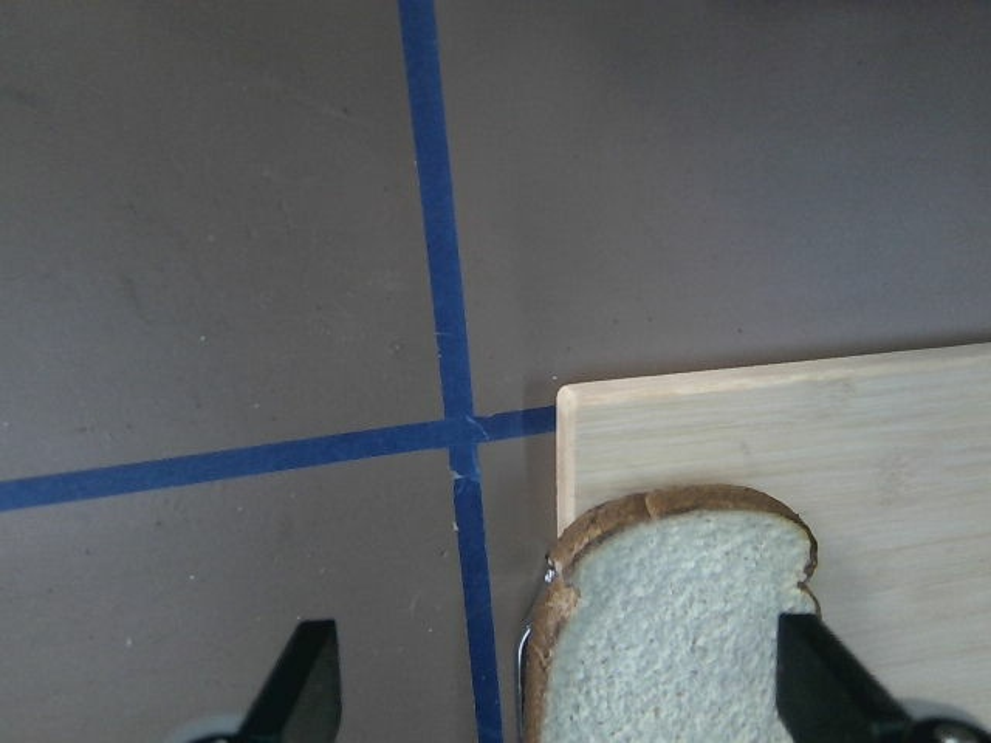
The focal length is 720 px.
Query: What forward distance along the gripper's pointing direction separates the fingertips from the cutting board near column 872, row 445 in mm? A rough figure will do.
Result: 98 mm
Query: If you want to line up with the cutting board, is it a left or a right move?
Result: right
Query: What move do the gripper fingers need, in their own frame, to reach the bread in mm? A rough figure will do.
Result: right by 41 mm, down by 48 mm, forward by 83 mm
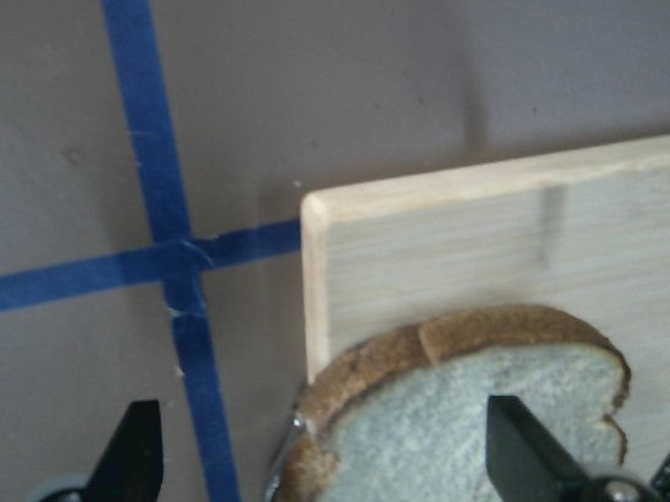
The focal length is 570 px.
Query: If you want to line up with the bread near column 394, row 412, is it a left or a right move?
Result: right
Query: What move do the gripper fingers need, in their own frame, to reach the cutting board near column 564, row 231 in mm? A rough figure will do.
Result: right by 64 mm, up by 52 mm, back by 3 mm
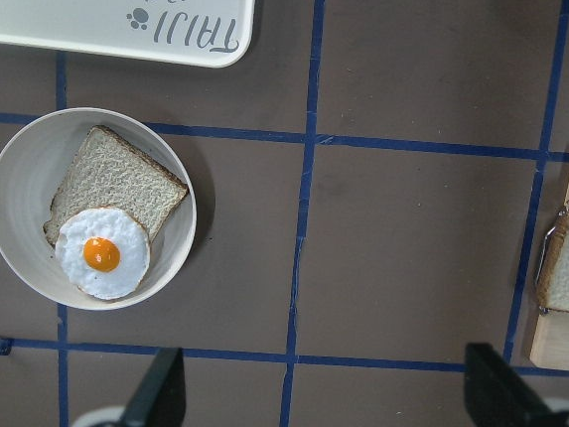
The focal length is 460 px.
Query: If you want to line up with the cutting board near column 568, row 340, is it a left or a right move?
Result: right
